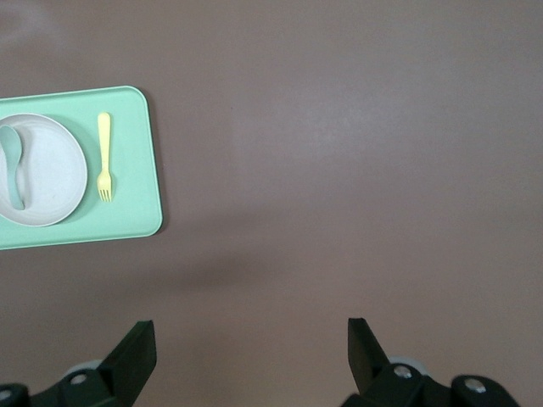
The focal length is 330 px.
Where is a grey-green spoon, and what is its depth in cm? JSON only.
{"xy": [10, 140], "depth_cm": 56.5}
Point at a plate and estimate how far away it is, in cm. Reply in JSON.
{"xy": [52, 171], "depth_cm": 58.5}
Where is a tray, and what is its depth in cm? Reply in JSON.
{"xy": [132, 215], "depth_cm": 59.5}
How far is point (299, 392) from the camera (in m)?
0.631
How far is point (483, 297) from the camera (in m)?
0.600
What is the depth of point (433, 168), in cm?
57.5
